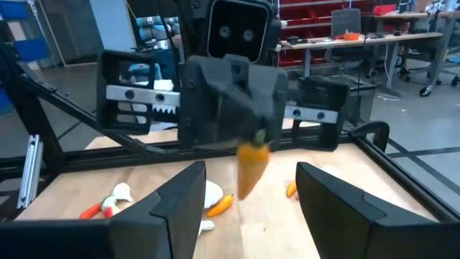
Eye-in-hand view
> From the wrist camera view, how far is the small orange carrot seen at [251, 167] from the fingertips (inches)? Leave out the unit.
0.1
